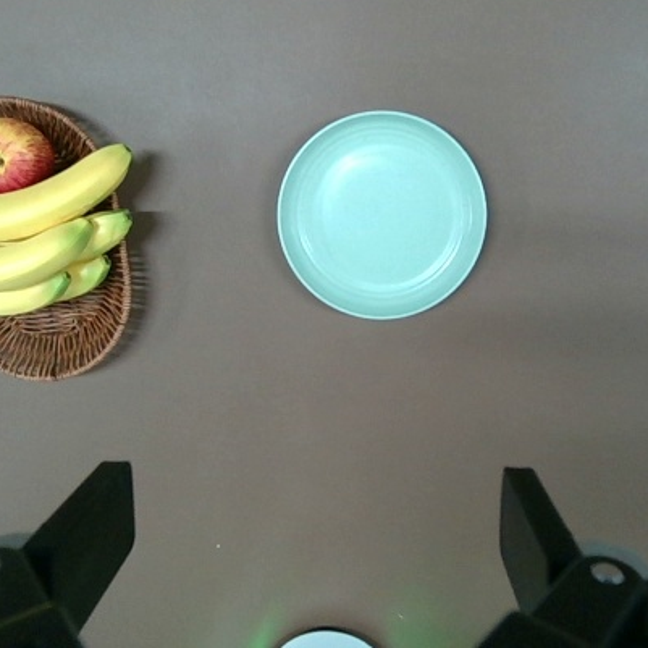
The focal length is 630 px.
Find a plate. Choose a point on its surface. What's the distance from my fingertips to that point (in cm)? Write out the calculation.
Where the fingertips would meet: at (318, 503), depth ≈ 16.4 cm
Plate: at (383, 214), depth ≈ 60.9 cm
Forward = object depth − fingertip depth = 60.9 − 16.4 = 44.5 cm
Right of the fingertips ≈ 3.6 cm
Down from the fingertips ≈ -11.4 cm
Distance = √(forward² + right² + down²) = √(44.5² + 3.6² + (-11.4)²) = 46.1 cm
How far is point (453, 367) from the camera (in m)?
0.64
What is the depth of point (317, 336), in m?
0.64
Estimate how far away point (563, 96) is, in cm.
58.9
